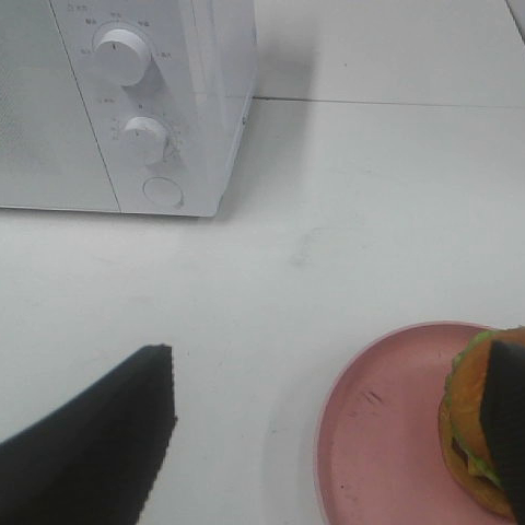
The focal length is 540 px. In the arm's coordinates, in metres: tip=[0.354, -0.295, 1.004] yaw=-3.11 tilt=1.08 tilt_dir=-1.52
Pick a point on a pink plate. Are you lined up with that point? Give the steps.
Pink plate: pixel (378, 439)
Spot straight below the gripper: below the picture
Error right in the picture: about 0.032 m
Error up in the picture: about 0.095 m
Picture right, in the arm's axes = (cos(yaw), sin(yaw)) = (cos(-3.11), sin(-3.11)) = (-1.000, -0.032)
Picture up, in the arm's axes = (-sin(yaw), cos(yaw)) = (0.032, -1.000)
Move = error right * picture right + error up * picture up = 0.032 * (-1.000, -0.032) + 0.095 * (0.032, -1.000) = (-0.029, -0.096) m
New position = tip + move = (0.354, -0.295) + (-0.029, -0.096) = (0.325, -0.391) m
Length of the move = sqrt((-0.029)^2 + (-0.096)^2) = 0.100 m
Lined up (within 0.02 m)? 0.100 >= 0.02, so no
